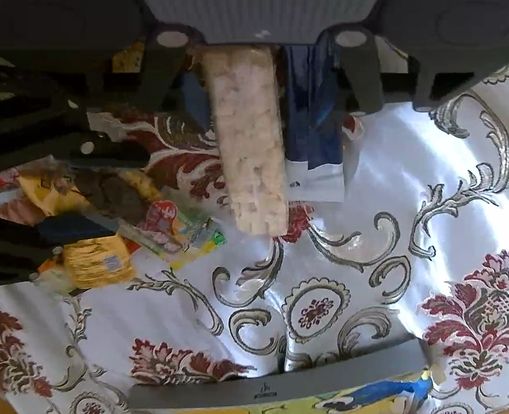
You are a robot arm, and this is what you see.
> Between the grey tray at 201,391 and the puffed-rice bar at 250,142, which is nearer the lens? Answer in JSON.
{"result": "puffed-rice bar"}
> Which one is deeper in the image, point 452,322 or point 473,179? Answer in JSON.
{"result": "point 452,322"}
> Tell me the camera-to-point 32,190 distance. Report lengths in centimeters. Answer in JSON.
{"result_cm": 16.0}
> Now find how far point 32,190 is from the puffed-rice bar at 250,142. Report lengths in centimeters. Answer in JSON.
{"result_cm": 14.5}
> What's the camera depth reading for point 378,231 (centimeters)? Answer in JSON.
{"result_cm": 21.9}
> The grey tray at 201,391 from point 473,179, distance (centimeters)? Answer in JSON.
{"result_cm": 32.6}
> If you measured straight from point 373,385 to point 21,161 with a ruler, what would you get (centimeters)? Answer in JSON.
{"result_cm": 41.5}
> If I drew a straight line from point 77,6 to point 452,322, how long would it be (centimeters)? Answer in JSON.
{"result_cm": 33.7}
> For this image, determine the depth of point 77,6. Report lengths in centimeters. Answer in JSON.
{"result_cm": 4.3}
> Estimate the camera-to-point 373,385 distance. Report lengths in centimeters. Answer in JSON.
{"result_cm": 31.9}
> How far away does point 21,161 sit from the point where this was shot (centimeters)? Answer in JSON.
{"result_cm": 10.3}
